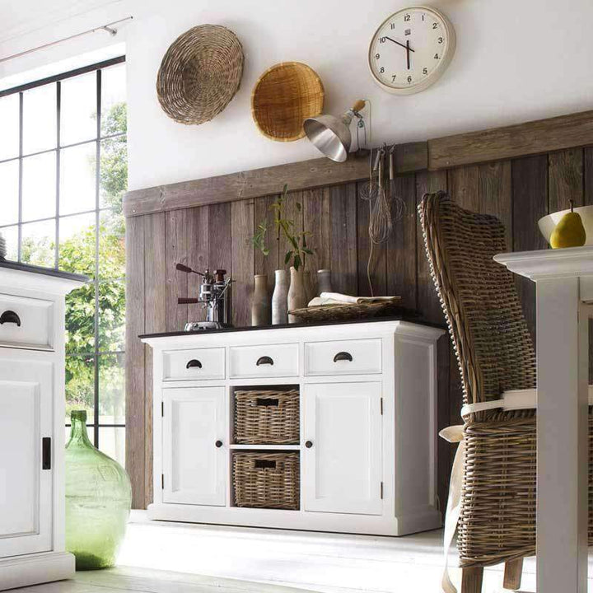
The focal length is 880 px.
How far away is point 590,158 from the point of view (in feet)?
11.9

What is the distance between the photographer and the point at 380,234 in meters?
4.12

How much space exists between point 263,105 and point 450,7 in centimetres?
106

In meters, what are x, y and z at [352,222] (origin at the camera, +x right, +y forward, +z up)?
(0.27, 4.23, 0.35)

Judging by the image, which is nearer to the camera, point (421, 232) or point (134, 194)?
point (421, 232)

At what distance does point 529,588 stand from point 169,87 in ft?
11.2

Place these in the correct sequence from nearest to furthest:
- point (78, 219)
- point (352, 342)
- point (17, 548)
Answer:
1. point (17, 548)
2. point (352, 342)
3. point (78, 219)

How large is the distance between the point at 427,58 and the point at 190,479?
222 cm

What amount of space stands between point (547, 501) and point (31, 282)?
160 centimetres

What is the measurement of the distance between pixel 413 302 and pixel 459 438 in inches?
82.7

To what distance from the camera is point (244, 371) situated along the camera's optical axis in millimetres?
3967

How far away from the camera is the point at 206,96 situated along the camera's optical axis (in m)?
4.76

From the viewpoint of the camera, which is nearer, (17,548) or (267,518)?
(17,548)

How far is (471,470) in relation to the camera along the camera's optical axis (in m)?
1.74

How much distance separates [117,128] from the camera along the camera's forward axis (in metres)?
6.01

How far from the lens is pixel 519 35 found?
3.85 meters

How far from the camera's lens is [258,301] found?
4312mm

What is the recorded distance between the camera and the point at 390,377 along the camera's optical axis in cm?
356

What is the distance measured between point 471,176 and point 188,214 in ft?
5.34

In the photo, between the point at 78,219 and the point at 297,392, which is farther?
the point at 78,219

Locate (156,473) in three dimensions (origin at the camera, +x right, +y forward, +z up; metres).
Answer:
(-0.66, 4.17, -0.84)

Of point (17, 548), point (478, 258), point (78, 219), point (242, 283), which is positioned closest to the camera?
point (478, 258)

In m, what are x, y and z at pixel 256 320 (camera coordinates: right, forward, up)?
(-0.19, 4.28, -0.12)
